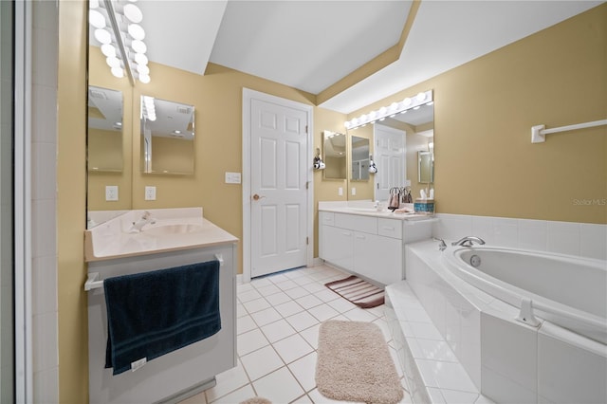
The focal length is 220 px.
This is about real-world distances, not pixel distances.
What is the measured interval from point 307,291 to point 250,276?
724mm

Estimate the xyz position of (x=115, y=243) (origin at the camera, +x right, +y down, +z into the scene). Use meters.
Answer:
(-0.90, 0.20, 1.03)

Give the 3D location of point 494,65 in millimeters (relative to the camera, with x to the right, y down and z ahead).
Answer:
(1589, -1131, 1789)

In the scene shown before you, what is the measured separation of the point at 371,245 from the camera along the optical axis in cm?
226

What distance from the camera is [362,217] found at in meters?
2.36

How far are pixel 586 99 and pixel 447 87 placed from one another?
956 millimetres

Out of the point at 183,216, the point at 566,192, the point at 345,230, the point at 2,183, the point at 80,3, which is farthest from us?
the point at 345,230

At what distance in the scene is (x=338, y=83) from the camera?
270 centimetres

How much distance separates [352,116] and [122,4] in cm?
265

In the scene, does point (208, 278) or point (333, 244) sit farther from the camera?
point (333, 244)

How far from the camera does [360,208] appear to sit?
3.11 metres

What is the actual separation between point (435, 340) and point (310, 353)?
29.3 inches

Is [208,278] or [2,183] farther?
[208,278]

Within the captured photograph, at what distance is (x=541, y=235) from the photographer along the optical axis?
1.58 metres

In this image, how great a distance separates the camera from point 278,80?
8.71 ft

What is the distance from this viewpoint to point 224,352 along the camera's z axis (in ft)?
3.66

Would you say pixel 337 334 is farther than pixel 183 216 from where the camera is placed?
No

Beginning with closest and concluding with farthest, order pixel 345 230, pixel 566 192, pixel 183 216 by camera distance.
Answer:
1. pixel 566 192
2. pixel 183 216
3. pixel 345 230

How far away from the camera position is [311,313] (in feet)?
5.96

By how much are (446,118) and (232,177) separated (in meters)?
2.29

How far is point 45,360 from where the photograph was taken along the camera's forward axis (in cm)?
59

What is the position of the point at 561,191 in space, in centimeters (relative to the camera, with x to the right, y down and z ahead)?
(179, -8, 149)

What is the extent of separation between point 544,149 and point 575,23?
0.81 meters
